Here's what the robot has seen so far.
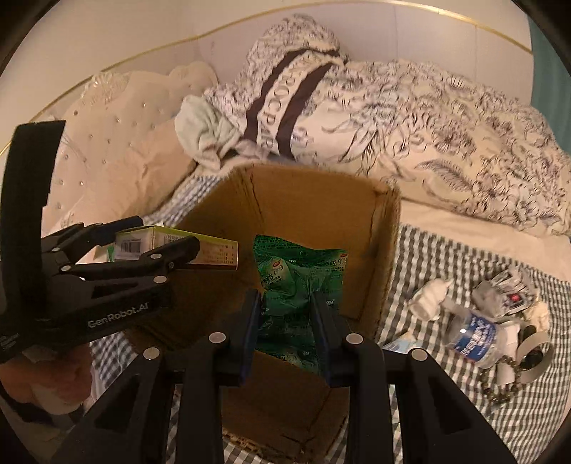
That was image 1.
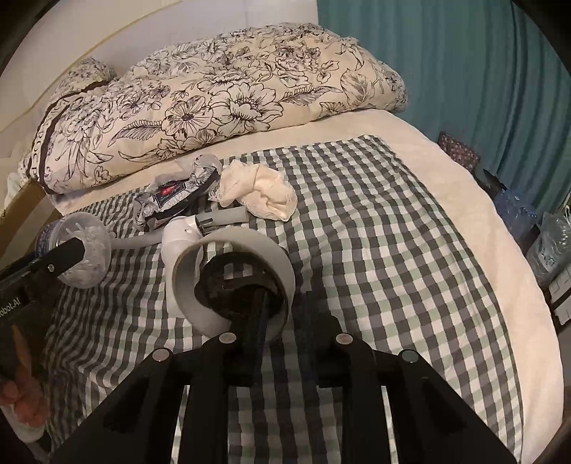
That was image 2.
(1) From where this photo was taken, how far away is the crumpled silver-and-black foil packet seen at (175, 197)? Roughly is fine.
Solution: 8 inches
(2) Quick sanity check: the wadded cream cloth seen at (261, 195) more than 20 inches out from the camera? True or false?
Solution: false
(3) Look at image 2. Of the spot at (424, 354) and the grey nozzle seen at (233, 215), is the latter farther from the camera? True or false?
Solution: true
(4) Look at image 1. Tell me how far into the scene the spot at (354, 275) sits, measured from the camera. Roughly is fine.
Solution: 13 inches
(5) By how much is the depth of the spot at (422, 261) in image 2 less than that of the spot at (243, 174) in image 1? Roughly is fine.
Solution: 6 inches
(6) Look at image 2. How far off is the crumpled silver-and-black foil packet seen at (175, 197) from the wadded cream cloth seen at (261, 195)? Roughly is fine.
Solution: 4 inches
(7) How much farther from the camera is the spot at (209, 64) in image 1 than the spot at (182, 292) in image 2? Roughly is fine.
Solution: 41 inches
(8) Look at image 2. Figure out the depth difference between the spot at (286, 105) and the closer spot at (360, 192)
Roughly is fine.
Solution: 6 inches
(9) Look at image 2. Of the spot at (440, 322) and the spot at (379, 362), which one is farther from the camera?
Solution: the spot at (440, 322)
